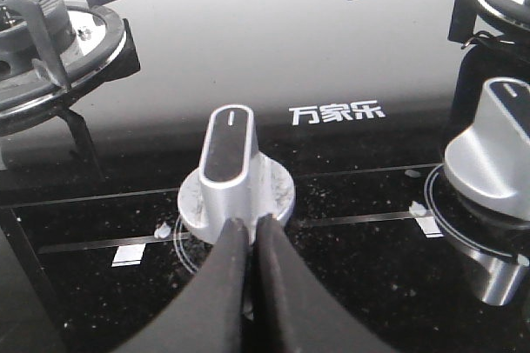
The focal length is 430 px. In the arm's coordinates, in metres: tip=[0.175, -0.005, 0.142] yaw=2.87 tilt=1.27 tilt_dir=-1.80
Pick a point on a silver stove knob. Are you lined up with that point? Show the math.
Silver stove knob: at (231, 171)
Where the gripper would land if it went straight down: (261, 314)
Gap right in the picture ≈ -0.005 m
Gap up in the picture ≈ 0.021 m
Picture right, in the arm's axes = (cos(yaw), sin(yaw)) = (cos(2.87), sin(2.87)) = (-0.963, 0.268)
Picture up, in the arm's axes = (-sin(yaw), cos(yaw)) = (-0.268, -0.963)
Move = gap right × picture right + gap up × picture up = -0.005 × (-0.963, 0.268) + 0.021 × (-0.268, -0.963) = (-0.001, -0.022) m
Goal = tip + move = (0.175, -0.005) + (-0.001, -0.022) = (0.174, -0.027) m
Length of the move = √((-0.001)² + (-0.022)²) = 0.022 m
Lined up (within 0.02 m)? 0.022 ≥ 0.02, so no
